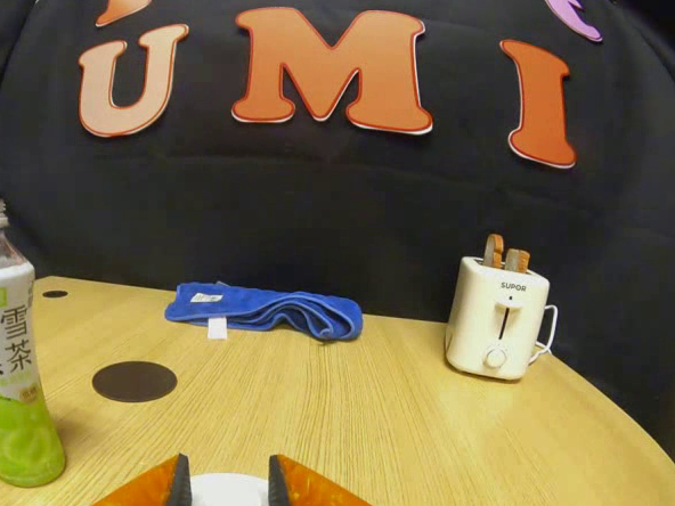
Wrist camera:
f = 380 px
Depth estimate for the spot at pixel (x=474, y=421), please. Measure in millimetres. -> 314 millimetres.
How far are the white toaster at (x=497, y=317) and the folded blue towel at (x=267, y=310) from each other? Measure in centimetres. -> 33.4 centimetres.
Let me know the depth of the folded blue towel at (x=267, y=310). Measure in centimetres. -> 53.9 centimetres.
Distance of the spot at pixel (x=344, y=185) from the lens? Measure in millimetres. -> 612 millimetres.
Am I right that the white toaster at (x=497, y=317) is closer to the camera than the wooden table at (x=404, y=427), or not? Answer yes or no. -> No.
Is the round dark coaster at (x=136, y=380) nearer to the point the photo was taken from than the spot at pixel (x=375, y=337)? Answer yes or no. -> Yes.
